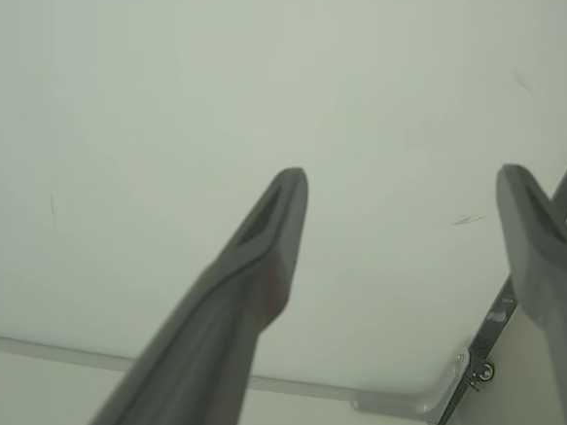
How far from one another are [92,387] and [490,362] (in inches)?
32.78

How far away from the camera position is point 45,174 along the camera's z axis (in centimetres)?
85.7

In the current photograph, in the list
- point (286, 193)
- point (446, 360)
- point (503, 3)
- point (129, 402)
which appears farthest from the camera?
point (446, 360)

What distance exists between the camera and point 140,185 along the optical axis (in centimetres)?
85.0

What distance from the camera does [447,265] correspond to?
87.8 cm

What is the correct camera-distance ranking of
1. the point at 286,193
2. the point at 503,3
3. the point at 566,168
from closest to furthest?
1. the point at 286,193
2. the point at 503,3
3. the point at 566,168

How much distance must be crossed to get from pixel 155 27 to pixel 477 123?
492 millimetres

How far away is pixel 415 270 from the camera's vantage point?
893mm

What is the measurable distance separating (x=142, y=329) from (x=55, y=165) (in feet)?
1.234

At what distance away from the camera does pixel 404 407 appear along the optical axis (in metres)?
1.081

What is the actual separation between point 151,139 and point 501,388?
2.624 feet

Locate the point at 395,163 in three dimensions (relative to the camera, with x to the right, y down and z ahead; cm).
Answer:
(18.5, -8.3, 77.4)

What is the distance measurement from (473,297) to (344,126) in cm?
44.7

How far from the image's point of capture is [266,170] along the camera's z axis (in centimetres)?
79.3

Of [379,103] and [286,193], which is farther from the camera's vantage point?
[379,103]

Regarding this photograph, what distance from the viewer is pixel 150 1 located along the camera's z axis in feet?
2.219

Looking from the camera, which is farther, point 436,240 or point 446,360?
point 446,360

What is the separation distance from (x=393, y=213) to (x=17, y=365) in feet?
2.813

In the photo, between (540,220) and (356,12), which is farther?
(356,12)

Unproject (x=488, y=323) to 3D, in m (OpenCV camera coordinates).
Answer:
(0.423, 0.230, 0.938)

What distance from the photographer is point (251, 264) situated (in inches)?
3.38

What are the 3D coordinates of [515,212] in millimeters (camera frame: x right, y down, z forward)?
(45, 0, 88)

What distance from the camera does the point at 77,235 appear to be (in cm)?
92.4
